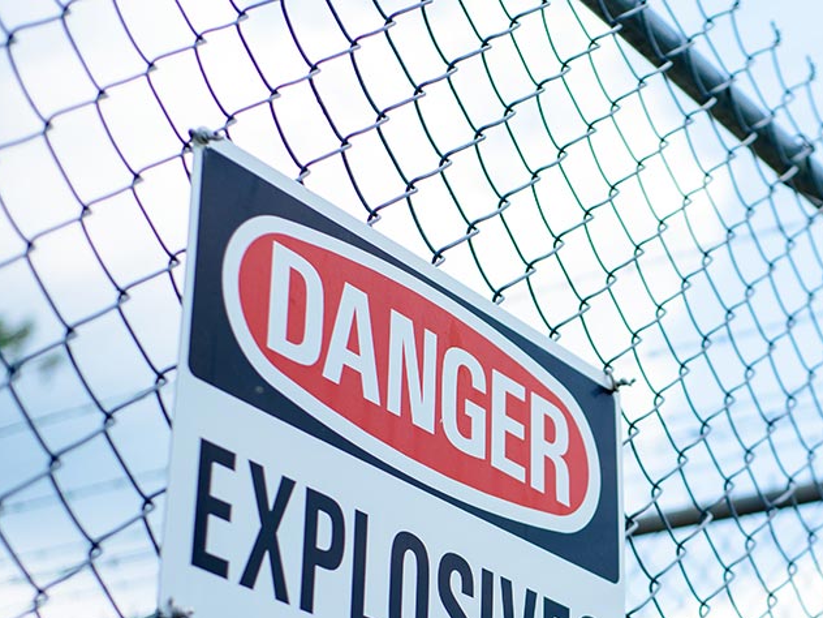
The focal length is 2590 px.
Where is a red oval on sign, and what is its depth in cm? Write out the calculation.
Position in the image: (408, 374)
Edges: (229, 252), (591, 497)
Apparent span = sqrt((591 - 229)^2 + (497 - 252)^2) = 437 px
True span: about 37.0 cm
Depth = focal length * true span / apparent span = 2590 * 37.0 / 437 = 219.3 cm
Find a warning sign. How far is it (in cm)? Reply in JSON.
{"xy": [390, 476], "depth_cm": 214.0}
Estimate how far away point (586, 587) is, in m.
2.34
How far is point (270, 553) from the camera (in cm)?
200.2
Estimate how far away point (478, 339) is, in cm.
228.6
